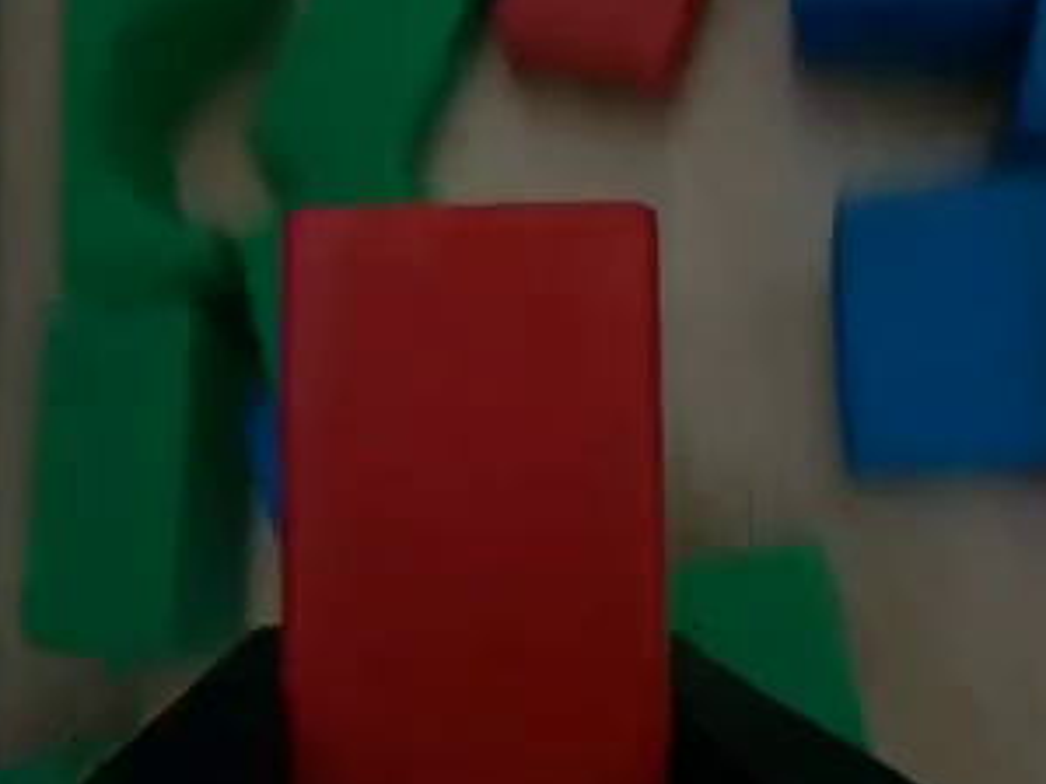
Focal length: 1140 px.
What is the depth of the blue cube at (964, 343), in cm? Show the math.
Real size: about 3.8 cm
Edges: (956, 186), (971, 473)
Apparent size = sqrt((971 - 956)^2 + (473 - 186)^2) = 287 px
Distance from the camera = focal length * real size / apparent size = 1140 * 3.8 / 287 = 15.1 cm
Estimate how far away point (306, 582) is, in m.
0.09
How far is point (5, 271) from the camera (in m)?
0.23
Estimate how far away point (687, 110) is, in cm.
18.7
